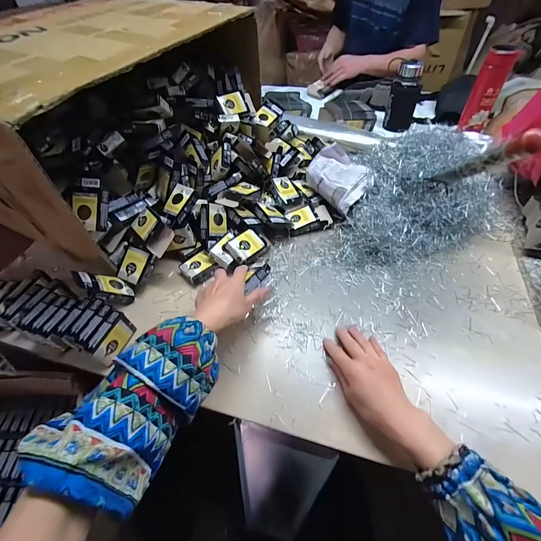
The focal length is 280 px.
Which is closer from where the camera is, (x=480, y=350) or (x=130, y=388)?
(x=130, y=388)

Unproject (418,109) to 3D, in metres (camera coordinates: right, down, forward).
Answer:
(0.506, -0.549, 0.964)

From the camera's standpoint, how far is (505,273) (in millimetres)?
528

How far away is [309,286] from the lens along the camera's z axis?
537 millimetres

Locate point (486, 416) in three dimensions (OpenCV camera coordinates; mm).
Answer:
(296, 200, 386)

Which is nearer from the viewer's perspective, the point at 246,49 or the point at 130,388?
the point at 130,388

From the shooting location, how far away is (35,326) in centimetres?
45.1

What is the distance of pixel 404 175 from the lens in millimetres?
560

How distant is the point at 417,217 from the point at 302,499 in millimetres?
517

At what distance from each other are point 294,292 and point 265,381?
0.170 metres

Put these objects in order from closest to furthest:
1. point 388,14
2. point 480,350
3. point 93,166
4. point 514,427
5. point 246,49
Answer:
point 514,427
point 480,350
point 93,166
point 246,49
point 388,14

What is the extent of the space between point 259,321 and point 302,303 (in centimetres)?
8.4

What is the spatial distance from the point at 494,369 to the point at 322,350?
25.5 cm

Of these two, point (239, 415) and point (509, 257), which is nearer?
point (239, 415)

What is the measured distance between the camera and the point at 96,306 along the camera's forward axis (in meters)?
0.467

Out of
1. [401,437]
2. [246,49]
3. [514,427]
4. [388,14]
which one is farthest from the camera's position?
[388,14]

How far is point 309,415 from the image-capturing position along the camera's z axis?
0.398m

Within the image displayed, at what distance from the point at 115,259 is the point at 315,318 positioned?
0.390 metres

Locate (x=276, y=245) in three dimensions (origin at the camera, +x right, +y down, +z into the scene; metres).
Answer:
(0.013, -0.053, 0.596)

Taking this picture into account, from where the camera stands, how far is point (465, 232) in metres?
0.548

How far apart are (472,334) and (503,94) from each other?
767mm

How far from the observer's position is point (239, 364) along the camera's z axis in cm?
44.4

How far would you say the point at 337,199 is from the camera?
593 millimetres
